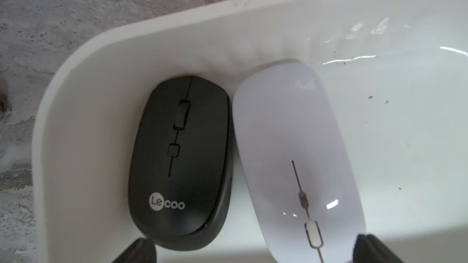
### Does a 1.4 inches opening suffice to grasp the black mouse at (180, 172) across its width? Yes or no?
no

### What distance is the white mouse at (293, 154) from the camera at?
~5.0 inches

